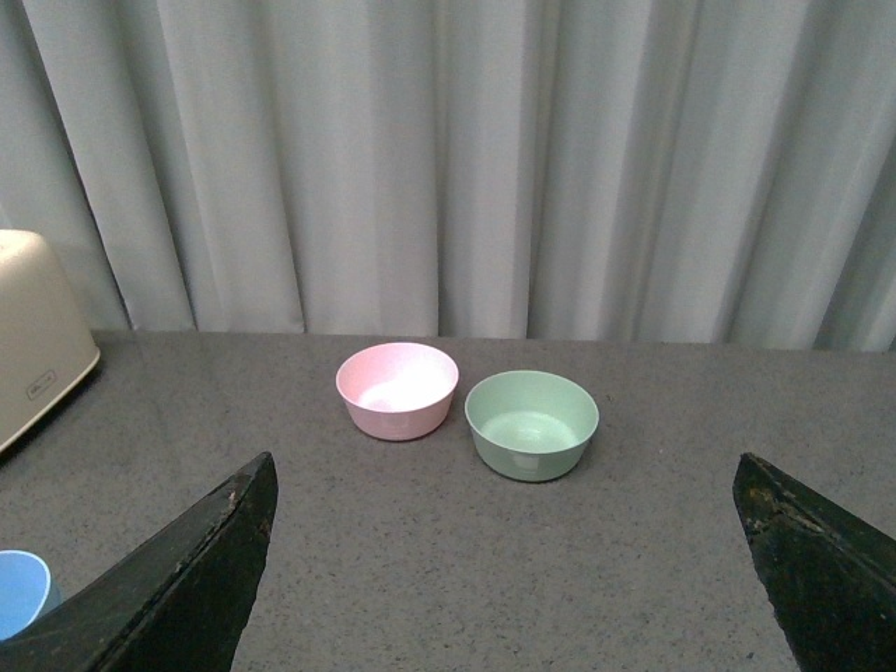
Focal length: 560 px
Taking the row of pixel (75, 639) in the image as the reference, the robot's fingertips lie above it.
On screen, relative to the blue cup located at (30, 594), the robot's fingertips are higher.
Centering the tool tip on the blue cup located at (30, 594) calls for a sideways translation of 247 millimeters left.
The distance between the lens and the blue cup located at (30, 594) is 315 millimeters.
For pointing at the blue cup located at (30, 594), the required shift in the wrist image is down.
